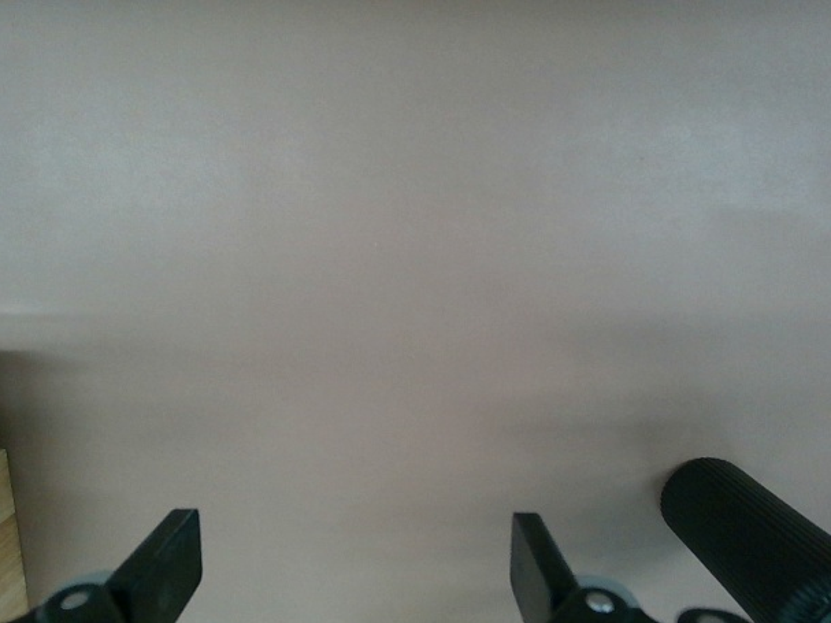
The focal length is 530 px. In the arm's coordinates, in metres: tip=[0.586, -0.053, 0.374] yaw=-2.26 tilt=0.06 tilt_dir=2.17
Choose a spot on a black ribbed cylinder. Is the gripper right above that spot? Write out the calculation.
Black ribbed cylinder: pixel (768, 555)
Spot straight below the gripper: (387, 326)
Offset right in the picture ≈ 0.310 m
Offset up in the picture ≈ -0.168 m
Picture right, in the arm's axes = (cos(yaw), sin(yaw)) = (cos(-2.26), sin(-2.26)) = (-0.636, -0.772)
Picture up, in the arm's axes = (-sin(yaw), cos(yaw)) = (0.772, -0.636)
Move = offset right · picture right + offset up · picture up = 0.310 · (-0.636, -0.772) + (-0.168) · (0.772, -0.636) = (-0.327, -0.132) m
Goal = tip + move = (0.586, -0.053) + (-0.327, -0.132) = (0.259, -0.185) m
Distance to move = √((-0.327)² + (-0.132)²) = 0.353 m
Lined up (within 0.02 m)? 0.353 ≥ 0.02, so no
